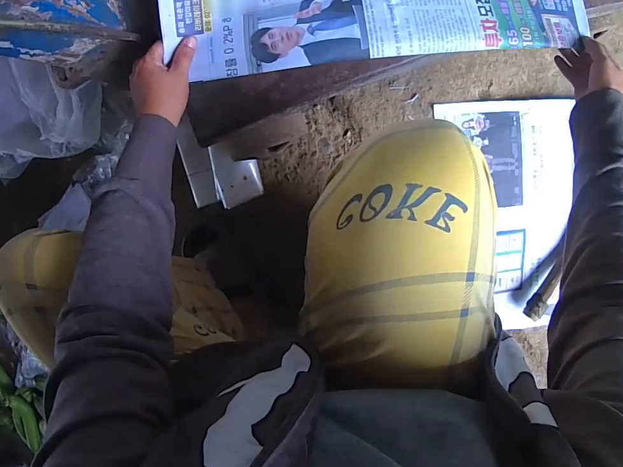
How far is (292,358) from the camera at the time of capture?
329 millimetres

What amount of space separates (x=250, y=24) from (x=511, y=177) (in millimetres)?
505

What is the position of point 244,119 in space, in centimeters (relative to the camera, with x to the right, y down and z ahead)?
(-8.0, -13.4, 44.4)

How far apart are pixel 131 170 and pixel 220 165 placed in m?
0.309

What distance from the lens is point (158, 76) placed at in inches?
14.61

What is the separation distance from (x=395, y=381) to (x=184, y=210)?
0.516m

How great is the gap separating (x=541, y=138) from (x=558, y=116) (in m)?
0.056

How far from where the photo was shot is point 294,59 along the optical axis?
403 millimetres

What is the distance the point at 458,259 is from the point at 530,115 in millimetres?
505

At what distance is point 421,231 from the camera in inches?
9.20

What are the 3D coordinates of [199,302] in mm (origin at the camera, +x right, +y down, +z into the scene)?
(-155, 97, 522)

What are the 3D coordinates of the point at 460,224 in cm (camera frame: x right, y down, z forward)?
(9.3, -0.5, 23.3)

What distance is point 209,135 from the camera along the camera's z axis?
0.455 metres

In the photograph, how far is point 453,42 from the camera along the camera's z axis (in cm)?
38.4

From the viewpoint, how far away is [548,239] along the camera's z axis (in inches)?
25.36

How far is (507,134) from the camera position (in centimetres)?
60.7

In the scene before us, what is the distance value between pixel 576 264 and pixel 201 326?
417 millimetres

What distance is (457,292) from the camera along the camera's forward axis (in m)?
0.250
